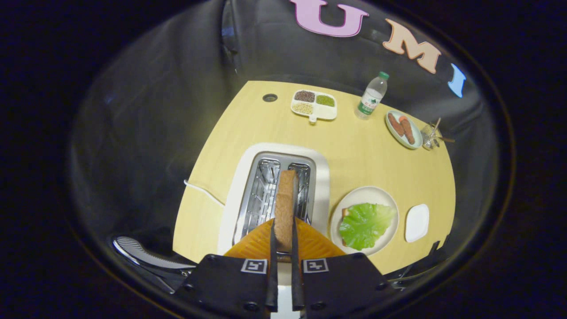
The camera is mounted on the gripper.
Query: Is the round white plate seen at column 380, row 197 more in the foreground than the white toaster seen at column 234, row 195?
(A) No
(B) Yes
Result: A
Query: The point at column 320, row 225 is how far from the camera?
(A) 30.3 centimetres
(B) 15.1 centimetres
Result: B
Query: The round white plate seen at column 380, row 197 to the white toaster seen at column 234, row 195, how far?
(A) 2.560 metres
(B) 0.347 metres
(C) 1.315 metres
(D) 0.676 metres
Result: B
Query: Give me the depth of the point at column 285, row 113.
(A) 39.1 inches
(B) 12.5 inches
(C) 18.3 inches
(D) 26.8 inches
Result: C
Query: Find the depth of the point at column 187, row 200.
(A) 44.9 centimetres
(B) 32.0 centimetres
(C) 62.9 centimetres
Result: B
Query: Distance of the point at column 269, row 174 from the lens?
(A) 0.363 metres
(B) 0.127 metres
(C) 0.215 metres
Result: C
